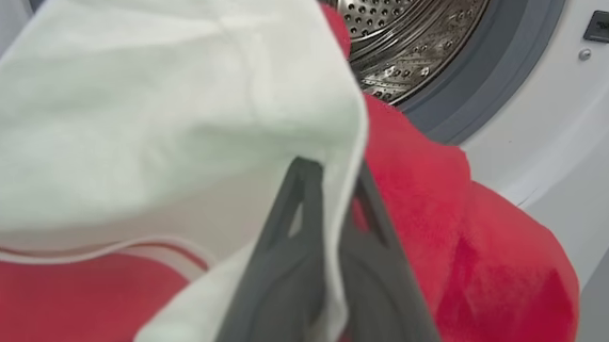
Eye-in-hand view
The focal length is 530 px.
<question>Of the spot at pixel (29,3) and the spot at pixel (420,72), which has the smaller depth?</question>
<answer>The spot at pixel (29,3)</answer>
<question>Does the spot at pixel (605,324) appear deeper in the image than the spot at pixel (517,85)?</question>
<answer>Yes</answer>
<question>Compute the norm of the vector from the spot at pixel (29,3) to the spot at pixel (517,85).</question>
<answer>~12.2 inches</answer>
